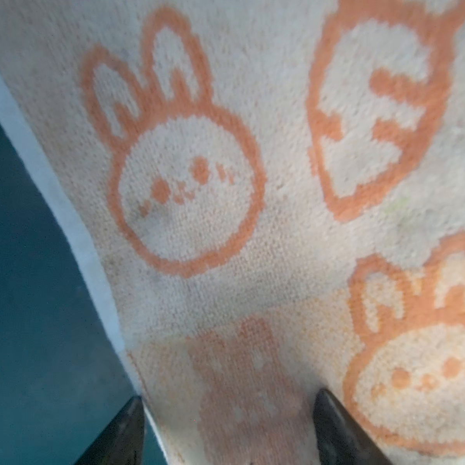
Input: What's the fingertip-to-target distance if the target is the cloth @ (319, 178) in centimetres? Roughly is fine. Say it as you would aloud.
Output: eight centimetres
